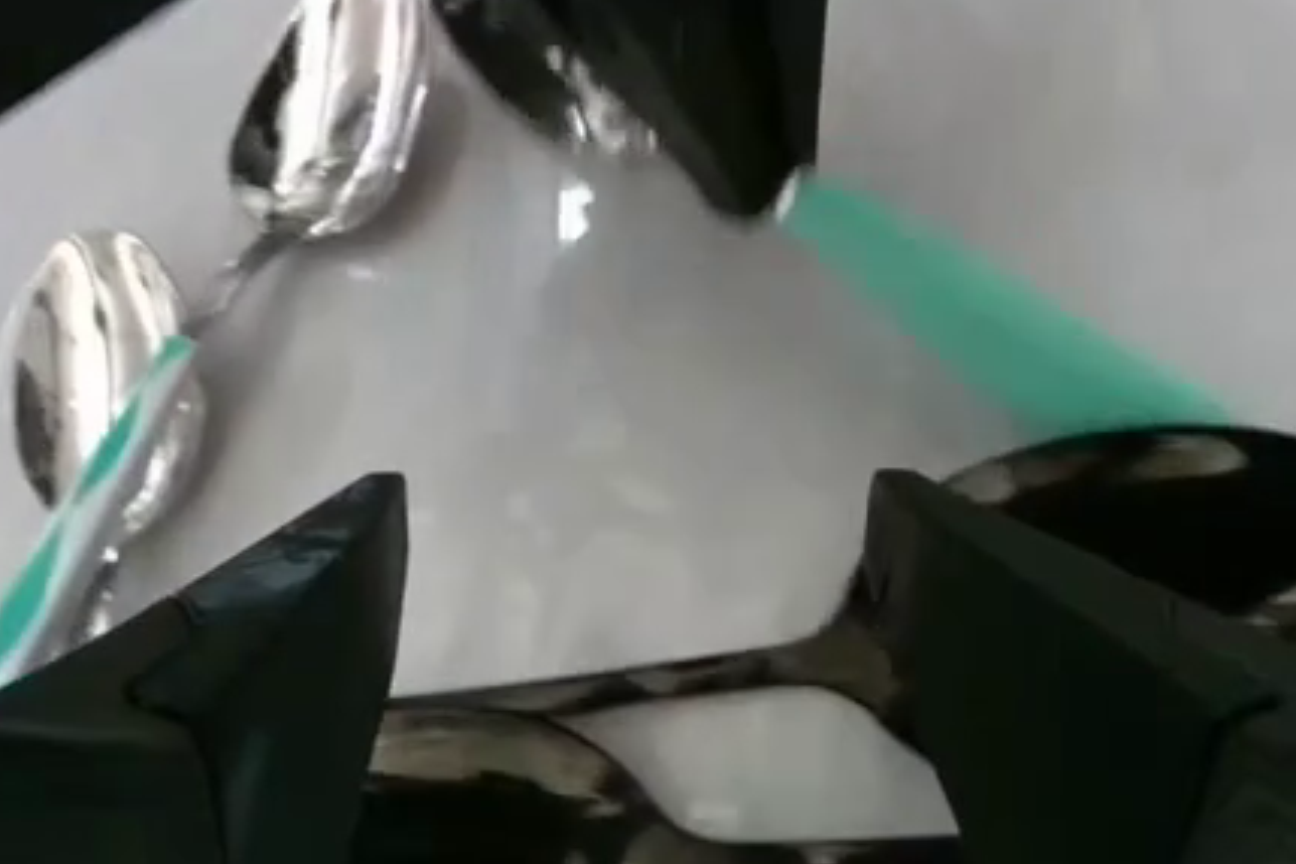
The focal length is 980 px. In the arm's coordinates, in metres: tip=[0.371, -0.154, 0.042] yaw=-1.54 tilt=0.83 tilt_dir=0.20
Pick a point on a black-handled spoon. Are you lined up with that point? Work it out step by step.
Black-handled spoon: pixel (1209, 512)
Going straight down, the gripper lands at: (660, 612)
Gap right in the picture ≈ 0.068 m
Gap up in the picture ≈ 0.004 m
Picture right, in the arm's axes = (cos(yaw), sin(yaw)) = (cos(-1.54), sin(-1.54)) = (0.031, -1.000)
Picture up, in the arm's axes = (-sin(yaw), cos(yaw)) = (1.000, 0.031)
Move = gap right · picture right + gap up · picture up = 0.068 · (0.031, -1.000) + 0.004 · (1.000, 0.031) = (0.006, -0.068) m
Goal = tip + move = (0.371, -0.154) + (0.006, -0.068) = (0.377, -0.222) m
Length of the move = √(0.006² + (-0.068)²) = 0.068 m
Lined up (within 0.02 m)? 0.068 ≥ 0.02, so no
